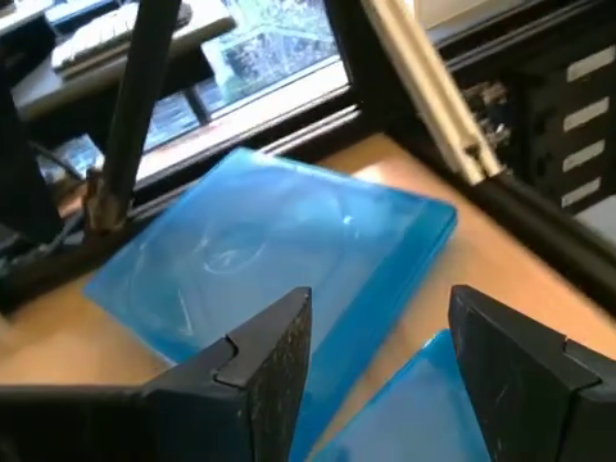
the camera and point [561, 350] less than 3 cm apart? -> No
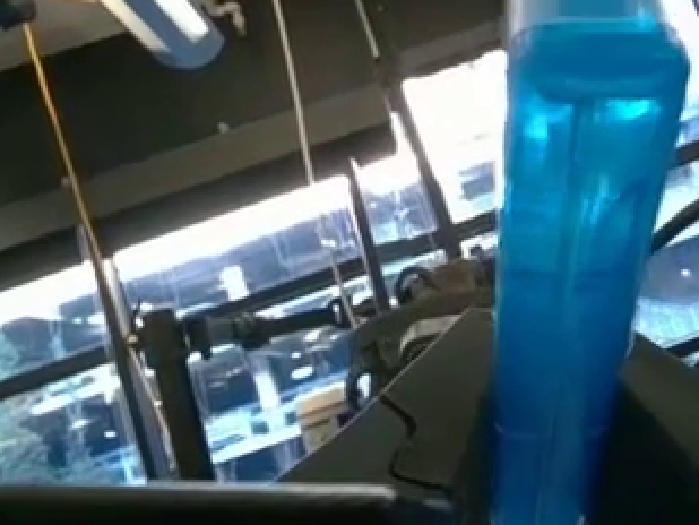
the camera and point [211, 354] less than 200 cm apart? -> Yes
